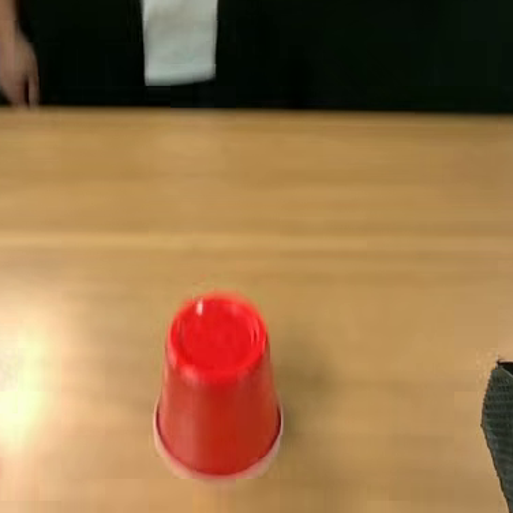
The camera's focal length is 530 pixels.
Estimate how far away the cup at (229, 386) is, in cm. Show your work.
True size ≈ 7.2 cm
Endpoints: (163, 386), (273, 386)
Size in the image = 273 - 163 = 110 px
Depth = focal length · true size / size in the image = 530 · 7.2 / 110 = 34.7 cm
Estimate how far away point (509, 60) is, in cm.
85.3
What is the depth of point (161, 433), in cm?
38.5
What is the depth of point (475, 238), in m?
0.545
